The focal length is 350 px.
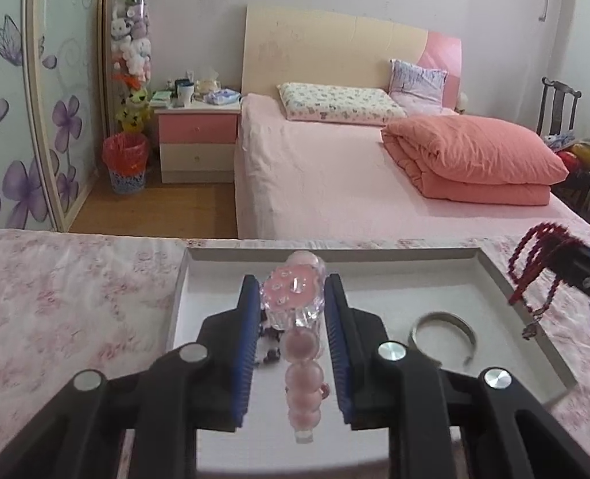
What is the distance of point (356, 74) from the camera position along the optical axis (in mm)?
2006

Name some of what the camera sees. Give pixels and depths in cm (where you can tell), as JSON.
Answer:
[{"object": "pink bead bracelet", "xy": [302, 359]}, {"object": "silver open bangle", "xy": [443, 320]}, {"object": "tray", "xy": [490, 271], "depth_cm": 35.2}, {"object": "folded salmon quilt", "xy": [472, 163], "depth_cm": 109.4}]

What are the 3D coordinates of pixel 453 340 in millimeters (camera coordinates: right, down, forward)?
(147, 98, 299)

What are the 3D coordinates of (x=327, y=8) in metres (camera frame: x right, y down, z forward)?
(0.202, -1.386, 1.800)

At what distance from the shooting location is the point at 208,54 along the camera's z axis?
1.850 metres

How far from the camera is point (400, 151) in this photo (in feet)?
4.664

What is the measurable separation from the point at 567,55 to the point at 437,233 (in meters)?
2.584

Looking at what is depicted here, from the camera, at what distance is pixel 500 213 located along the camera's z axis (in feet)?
3.831

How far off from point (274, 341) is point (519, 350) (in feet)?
0.792

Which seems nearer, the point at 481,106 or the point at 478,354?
the point at 478,354

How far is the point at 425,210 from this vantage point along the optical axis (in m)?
1.133

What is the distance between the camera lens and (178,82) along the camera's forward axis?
1.791m

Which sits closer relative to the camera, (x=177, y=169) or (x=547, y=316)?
(x=547, y=316)

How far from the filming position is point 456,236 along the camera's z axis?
3.378 ft

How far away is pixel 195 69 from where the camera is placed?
6.197 ft

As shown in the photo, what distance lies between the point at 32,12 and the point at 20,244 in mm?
1177

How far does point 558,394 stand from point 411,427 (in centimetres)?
26.8
